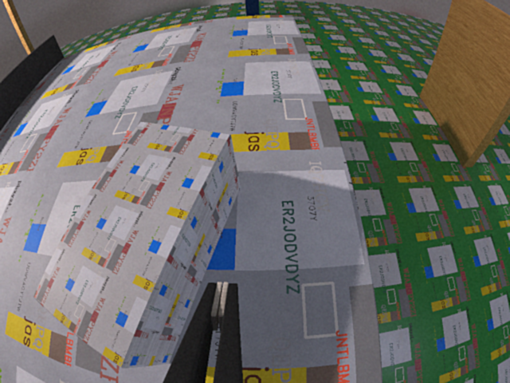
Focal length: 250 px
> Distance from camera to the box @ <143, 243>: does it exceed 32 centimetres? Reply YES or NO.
NO.
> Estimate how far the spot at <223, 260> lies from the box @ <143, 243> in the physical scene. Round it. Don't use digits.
Eleven centimetres.
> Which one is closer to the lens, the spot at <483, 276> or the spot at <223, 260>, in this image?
The spot at <223, 260>.
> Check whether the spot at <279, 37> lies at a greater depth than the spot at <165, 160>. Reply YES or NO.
YES.
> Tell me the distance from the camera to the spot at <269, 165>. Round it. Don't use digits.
Thirty-four centimetres.
